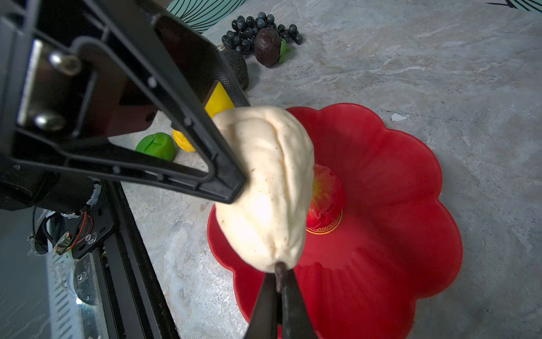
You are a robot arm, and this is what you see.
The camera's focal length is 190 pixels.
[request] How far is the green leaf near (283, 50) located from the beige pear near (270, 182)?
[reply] approx 36.5 centimeters
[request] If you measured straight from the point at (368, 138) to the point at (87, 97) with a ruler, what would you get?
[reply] Around 25.3 centimeters, point to point.
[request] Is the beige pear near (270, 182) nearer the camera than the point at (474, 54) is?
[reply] yep
